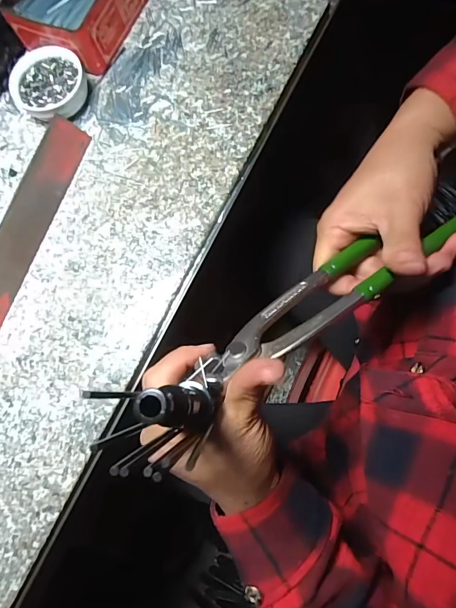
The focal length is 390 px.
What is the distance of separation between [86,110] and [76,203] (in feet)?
0.347

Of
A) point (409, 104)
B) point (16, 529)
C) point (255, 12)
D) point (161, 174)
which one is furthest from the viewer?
point (255, 12)

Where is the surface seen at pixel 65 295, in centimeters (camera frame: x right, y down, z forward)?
(-14.6, -0.5, 36.4)

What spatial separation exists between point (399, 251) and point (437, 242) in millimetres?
40

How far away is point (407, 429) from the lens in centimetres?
23.2

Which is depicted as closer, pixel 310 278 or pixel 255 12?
pixel 310 278

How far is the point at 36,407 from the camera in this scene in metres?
0.337

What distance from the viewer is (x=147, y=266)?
1.180 ft

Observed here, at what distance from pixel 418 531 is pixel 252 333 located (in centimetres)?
13.6

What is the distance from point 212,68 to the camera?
41.5cm

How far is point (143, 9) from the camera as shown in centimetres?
45.1

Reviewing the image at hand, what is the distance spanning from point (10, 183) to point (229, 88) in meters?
0.238

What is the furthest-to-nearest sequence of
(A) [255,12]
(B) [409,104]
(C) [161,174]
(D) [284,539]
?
(A) [255,12] → (C) [161,174] → (B) [409,104] → (D) [284,539]

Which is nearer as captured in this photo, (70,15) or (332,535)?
(332,535)

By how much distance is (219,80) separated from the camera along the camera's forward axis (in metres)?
0.410

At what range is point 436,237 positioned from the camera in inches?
9.22

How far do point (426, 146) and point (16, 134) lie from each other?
392mm

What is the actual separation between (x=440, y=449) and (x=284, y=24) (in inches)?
16.70

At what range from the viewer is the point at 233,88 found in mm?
404

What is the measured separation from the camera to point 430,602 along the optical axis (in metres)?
0.162

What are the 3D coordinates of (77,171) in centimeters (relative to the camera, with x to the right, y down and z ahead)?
(-14.6, -12.7, 40.2)

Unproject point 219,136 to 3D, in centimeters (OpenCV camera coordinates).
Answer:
(-0.7, -15.9, 38.9)

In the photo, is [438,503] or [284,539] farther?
[284,539]
